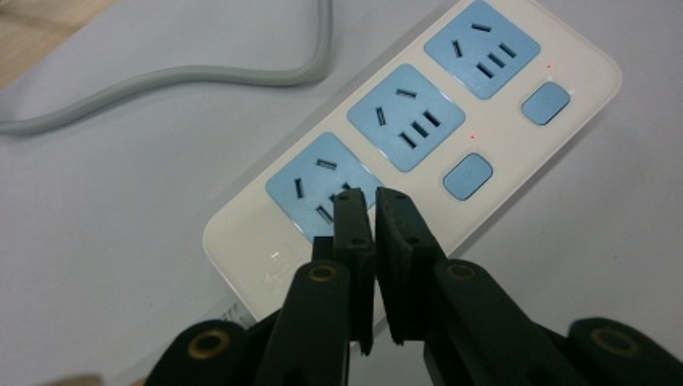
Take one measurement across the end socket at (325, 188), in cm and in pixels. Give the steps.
True size ≈ 3.4 cm
Endpoints: (290, 218), (359, 159)
Size in pixels = √((359 − 290)² + (218 − 159)²) = 91 px
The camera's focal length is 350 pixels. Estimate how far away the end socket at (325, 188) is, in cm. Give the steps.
Distance = focal length × true size ÷ size in pixels = 350 × 3.4 ÷ 91 = 13.1 cm
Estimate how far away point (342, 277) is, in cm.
6.8
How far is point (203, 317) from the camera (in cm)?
15.4
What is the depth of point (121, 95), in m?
0.182
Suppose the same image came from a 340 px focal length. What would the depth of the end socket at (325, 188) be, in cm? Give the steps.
Distance = focal length × true size ÷ size in pixels = 340 × 3.4 ÷ 91 = 12.7 cm
